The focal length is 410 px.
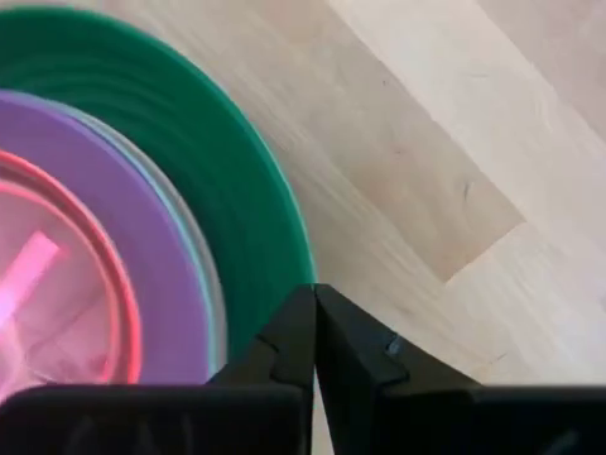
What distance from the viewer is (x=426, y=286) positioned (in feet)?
0.651

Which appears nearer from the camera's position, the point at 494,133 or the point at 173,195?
the point at 173,195

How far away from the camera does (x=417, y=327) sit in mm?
201

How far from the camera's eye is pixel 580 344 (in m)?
0.192

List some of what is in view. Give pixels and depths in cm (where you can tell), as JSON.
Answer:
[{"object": "purple plate", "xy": [138, 209], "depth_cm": 14.3}, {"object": "clear pink plate", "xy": [4, 278]}]

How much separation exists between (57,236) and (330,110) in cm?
13.1

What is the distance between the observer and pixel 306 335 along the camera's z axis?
7.5 centimetres

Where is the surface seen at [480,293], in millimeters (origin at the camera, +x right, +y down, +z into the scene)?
(82, 31, 196)

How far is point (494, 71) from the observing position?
18.5cm

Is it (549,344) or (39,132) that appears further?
(549,344)

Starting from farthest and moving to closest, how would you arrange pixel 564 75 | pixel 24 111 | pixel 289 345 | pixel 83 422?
1. pixel 564 75
2. pixel 24 111
3. pixel 289 345
4. pixel 83 422

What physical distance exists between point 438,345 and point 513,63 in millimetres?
131

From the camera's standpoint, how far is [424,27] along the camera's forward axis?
0.186 meters

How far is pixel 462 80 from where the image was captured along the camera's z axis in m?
0.187

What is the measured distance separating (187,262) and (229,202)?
0.087ft

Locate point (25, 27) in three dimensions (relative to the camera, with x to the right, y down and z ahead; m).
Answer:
(-0.109, -0.079, 0.151)

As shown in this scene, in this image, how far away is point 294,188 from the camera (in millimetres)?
201

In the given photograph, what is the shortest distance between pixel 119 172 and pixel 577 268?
0.196m
